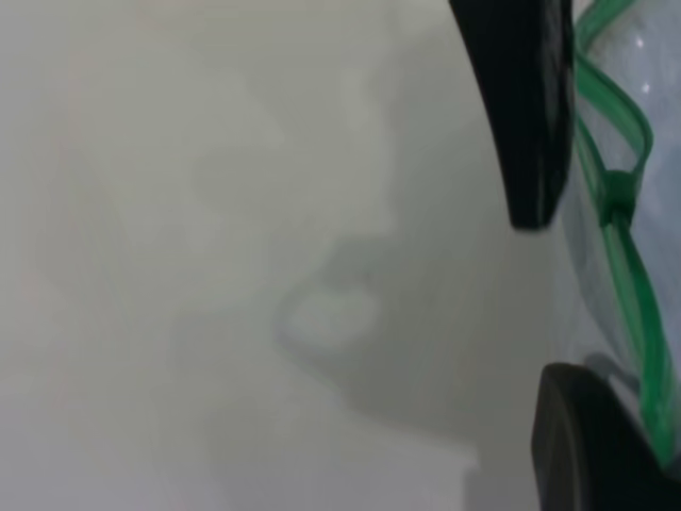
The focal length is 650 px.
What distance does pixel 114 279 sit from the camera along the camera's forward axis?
0.35m

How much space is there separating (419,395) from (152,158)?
0.21 m

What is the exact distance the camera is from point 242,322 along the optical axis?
0.33 meters

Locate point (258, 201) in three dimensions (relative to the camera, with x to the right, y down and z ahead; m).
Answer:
(-0.049, -0.034, 0.354)

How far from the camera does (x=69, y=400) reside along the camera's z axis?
0.32 meters

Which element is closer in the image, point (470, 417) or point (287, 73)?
point (470, 417)

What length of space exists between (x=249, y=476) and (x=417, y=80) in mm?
230

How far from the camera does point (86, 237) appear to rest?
36.3 cm

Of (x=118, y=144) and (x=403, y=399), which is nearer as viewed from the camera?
(x=403, y=399)

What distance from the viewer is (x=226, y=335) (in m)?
0.32

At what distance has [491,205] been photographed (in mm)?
329

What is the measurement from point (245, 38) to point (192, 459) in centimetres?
25.2

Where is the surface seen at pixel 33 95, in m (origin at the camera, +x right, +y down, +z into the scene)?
(-0.198, -0.106, 0.414)

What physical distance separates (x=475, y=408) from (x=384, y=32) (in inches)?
8.97

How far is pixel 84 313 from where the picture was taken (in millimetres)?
342

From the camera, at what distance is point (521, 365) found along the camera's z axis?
29.4 centimetres

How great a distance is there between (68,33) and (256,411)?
291mm

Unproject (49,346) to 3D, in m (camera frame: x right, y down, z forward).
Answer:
(-0.153, 0.043, 0.337)

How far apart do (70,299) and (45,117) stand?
129mm

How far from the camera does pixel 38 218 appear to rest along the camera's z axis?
37.3 cm

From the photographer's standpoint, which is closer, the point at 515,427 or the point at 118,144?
the point at 515,427
